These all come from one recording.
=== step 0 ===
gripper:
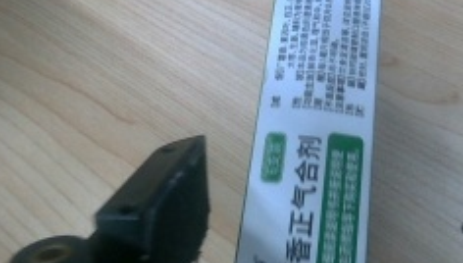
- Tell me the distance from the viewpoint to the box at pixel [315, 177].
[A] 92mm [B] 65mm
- A
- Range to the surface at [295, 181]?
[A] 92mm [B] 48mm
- A
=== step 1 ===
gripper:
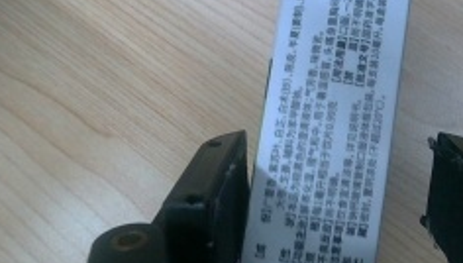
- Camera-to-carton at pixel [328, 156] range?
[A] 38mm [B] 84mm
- B
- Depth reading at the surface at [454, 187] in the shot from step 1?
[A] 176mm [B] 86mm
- B
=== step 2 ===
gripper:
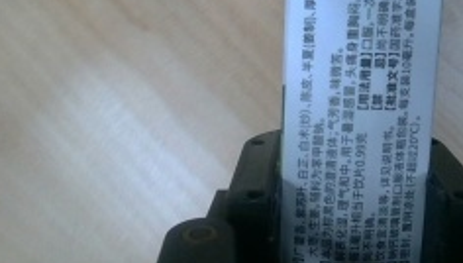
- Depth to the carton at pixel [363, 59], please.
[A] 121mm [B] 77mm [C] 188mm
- B
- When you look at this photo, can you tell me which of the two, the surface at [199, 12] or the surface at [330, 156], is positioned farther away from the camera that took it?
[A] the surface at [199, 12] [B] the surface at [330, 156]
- A
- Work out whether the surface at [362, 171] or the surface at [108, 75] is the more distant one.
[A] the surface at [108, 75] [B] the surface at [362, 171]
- A
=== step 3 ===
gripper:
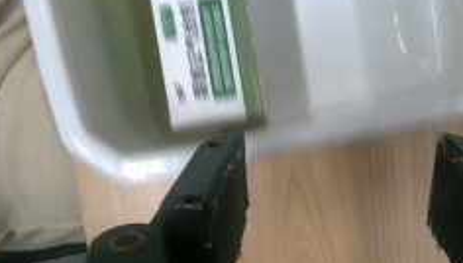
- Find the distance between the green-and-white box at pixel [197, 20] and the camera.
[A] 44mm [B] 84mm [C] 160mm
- C
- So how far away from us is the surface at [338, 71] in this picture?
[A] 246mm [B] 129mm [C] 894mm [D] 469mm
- A
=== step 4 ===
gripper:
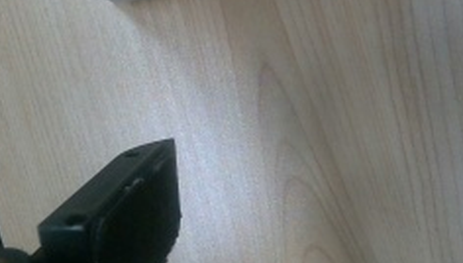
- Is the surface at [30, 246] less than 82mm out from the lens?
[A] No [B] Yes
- A
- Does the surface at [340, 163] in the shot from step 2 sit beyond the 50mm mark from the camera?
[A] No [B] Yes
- B
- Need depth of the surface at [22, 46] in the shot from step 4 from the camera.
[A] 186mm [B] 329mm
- A
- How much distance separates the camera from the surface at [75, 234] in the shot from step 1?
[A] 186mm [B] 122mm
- A
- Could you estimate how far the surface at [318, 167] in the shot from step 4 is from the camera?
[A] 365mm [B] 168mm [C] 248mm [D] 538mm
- B
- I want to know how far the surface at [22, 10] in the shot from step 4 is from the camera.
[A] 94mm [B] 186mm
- B
